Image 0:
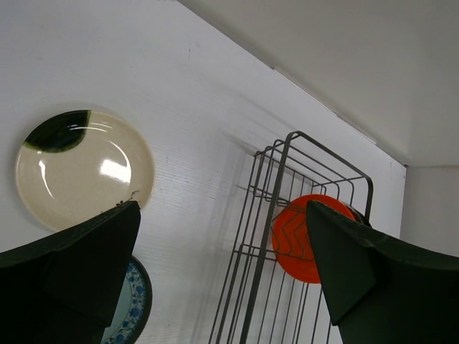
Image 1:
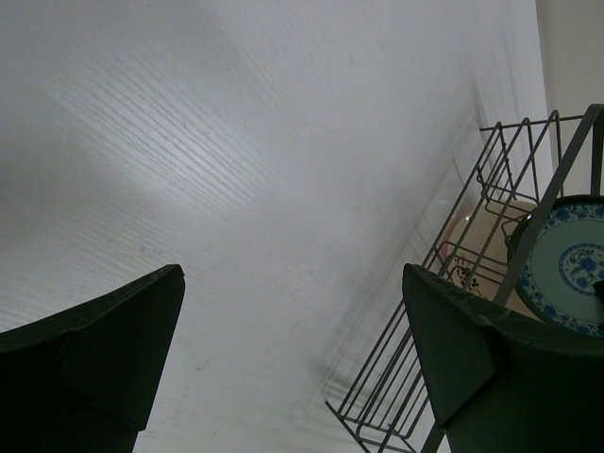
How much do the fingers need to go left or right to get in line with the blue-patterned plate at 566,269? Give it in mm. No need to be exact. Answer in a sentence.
Measured sideways from the fingers, the position of the blue-patterned plate at 566,269 is 274mm to the right.
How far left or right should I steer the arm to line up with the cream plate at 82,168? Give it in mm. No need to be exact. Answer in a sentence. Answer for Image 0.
The horizontal offset in the image from the tool tip to the cream plate at 82,168 is 173mm to the left.
